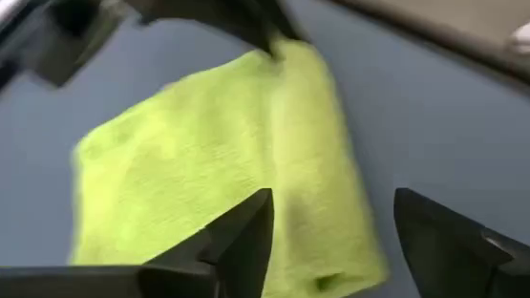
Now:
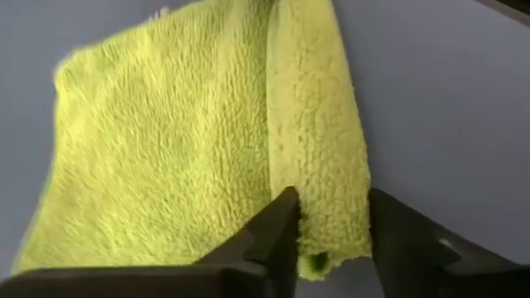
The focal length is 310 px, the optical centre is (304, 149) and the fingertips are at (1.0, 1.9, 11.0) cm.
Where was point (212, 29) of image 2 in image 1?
[217, 97]
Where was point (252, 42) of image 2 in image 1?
[255, 106]
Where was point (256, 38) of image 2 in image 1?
[259, 102]
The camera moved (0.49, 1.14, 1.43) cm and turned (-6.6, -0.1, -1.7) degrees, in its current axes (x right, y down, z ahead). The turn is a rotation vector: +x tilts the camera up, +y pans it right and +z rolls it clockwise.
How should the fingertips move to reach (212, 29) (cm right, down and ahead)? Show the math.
In image 1: (217, 97)
Lens distortion: small
With the camera's turn undone = (217, 97) rotated by (6.6, 0.1, 1.7) degrees = (217, 57)
Parallax in y = 57 - 29 = 28 px
Pixels from centre = 57 - 149 = -92 px
Depth = (focal length * move down - pixels from centre * move ahead) / parallax = (310 * 1.14 - (-92) * 1.43) / 28 = (353.4 - (-131.56)) / 28 = 484.96 / 28 = 17.3 cm
Right of the camera = (x - centre x) * depth / focal length = (212 - 304) * 17.3 / 310 = -5.1 cm
Down from the camera = (y - centre y) * depth / focal length = (29 - 149) * 17.3 / 310 = -6.7 cm
Offset = (right, down, depth) - fingertips = (-5.1, -6.7, 17.3) - (1.0, 1.9, 11.0) = (-6.1, -8.6, 6.3) cm
If I closed now, would that point be between the fingertips? no
